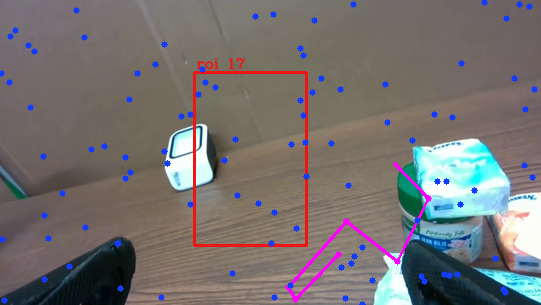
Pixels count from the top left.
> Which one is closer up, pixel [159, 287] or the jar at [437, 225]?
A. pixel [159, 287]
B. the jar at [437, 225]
B
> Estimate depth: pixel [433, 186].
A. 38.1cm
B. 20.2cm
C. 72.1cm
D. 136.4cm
B
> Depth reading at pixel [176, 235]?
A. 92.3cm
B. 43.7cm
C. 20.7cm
B
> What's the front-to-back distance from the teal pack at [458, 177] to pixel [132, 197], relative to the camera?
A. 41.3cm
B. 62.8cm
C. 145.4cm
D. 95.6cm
A
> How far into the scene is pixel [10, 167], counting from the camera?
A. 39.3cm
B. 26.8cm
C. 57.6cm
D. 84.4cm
D
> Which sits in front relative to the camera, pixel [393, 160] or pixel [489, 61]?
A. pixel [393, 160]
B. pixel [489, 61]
A
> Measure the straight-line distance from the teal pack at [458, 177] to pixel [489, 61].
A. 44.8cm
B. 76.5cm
A
